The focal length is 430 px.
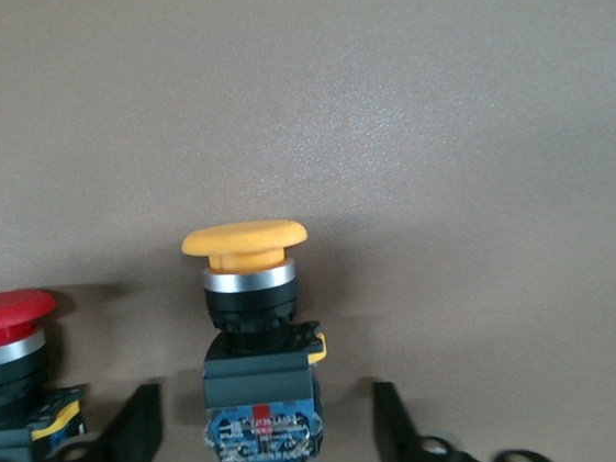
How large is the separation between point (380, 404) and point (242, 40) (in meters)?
0.134

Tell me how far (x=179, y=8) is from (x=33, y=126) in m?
0.068

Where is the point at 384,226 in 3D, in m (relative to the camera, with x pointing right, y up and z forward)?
(0.028, 0.002, 0.156)

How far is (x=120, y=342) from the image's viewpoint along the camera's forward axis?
155 millimetres

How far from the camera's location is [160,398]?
0.150 meters

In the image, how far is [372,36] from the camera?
15.2cm

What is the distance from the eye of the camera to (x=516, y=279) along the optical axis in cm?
15.8

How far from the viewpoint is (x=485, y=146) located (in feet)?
0.510

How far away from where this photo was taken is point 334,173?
15.4 cm

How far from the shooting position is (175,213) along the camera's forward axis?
0.154m

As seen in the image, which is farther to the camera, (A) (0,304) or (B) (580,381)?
(B) (580,381)

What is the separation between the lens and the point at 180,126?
15.2 cm

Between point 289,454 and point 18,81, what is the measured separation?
16.0cm

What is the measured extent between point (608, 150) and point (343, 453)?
14.9 cm

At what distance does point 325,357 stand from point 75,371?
95 mm

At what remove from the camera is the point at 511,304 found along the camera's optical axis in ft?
0.520

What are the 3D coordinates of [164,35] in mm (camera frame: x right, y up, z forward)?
(-51, 69, 150)

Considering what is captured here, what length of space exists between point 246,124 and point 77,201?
0.223 feet

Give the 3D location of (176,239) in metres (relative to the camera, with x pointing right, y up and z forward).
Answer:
(-0.048, -0.003, 0.154)
